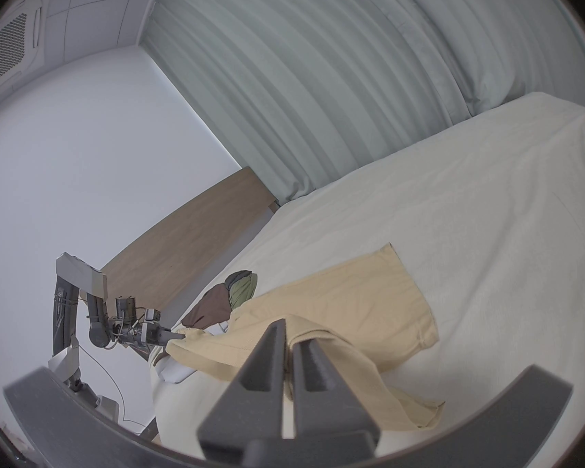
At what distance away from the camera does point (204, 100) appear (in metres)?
1.15

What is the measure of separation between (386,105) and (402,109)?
0.311 ft

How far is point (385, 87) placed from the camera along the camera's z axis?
0.71 metres

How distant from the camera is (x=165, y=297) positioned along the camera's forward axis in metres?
0.83

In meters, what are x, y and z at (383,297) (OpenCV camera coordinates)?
(0.146, 0.103, 0.261)

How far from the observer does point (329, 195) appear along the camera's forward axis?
97.9 cm

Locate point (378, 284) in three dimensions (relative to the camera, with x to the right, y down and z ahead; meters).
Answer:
(0.150, 0.089, 0.288)

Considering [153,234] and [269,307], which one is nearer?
[269,307]

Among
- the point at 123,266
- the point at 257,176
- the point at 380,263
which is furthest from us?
the point at 257,176

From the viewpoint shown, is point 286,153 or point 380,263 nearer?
point 380,263

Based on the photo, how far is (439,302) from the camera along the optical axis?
0.644 ft

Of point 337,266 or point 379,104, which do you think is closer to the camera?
point 337,266

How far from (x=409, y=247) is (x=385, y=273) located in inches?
3.06

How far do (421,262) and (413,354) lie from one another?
16.2 centimetres

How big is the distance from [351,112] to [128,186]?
146.5 cm

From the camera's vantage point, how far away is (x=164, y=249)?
903 mm

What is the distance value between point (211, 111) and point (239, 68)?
16.78 inches

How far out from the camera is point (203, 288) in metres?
0.99

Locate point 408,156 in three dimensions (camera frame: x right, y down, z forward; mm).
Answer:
(545, -360, 705)

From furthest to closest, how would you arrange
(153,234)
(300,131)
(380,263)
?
(300,131)
(153,234)
(380,263)

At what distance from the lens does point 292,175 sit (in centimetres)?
133.6

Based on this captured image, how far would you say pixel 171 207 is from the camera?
1.04 m

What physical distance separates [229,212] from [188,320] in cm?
83.3
